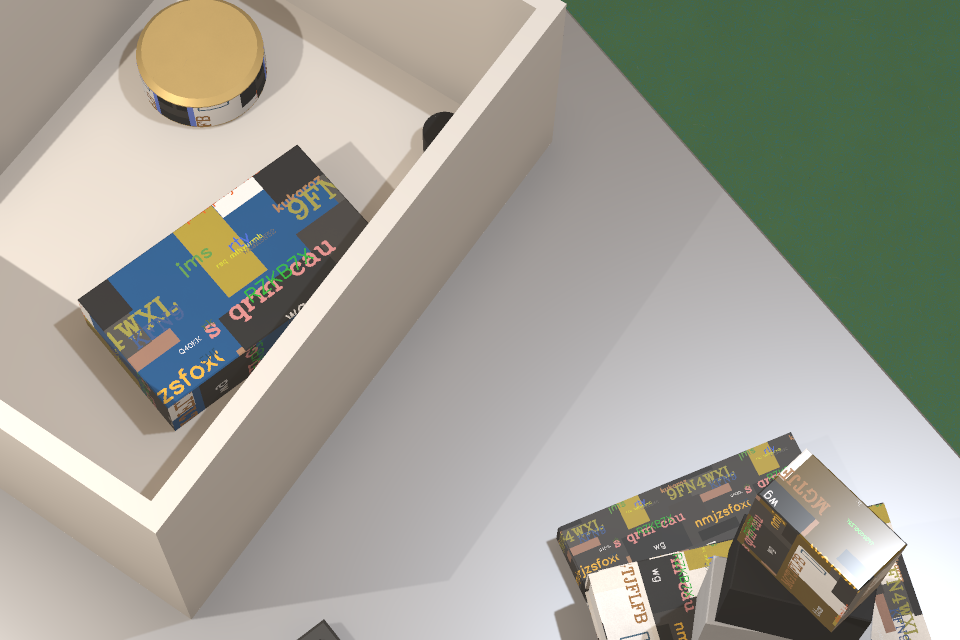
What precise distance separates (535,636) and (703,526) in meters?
0.122

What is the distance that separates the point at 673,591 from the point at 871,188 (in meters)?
1.172

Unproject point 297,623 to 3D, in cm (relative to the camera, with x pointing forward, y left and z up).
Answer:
(122.7, 11.1, -18.4)

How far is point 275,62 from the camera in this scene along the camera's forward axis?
1382 millimetres

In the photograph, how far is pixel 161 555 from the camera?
3.652 ft

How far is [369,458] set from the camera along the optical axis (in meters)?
1.271

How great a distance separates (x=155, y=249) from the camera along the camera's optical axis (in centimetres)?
127.9

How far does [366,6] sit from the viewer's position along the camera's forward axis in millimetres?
1337

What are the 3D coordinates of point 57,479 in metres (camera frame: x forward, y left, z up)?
(1.115, 0.233, -0.088)

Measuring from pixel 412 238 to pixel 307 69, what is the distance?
236 millimetres

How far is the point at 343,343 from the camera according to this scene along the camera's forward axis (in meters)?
1.188

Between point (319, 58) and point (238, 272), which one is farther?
point (319, 58)

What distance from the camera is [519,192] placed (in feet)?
4.424

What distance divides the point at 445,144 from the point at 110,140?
0.295m

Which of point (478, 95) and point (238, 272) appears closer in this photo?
point (478, 95)

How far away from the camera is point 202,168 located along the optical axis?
4.423ft

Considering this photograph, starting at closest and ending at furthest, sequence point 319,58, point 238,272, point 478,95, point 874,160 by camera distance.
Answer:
1. point 478,95
2. point 238,272
3. point 319,58
4. point 874,160

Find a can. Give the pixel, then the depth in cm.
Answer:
(201, 62), 134.1 cm
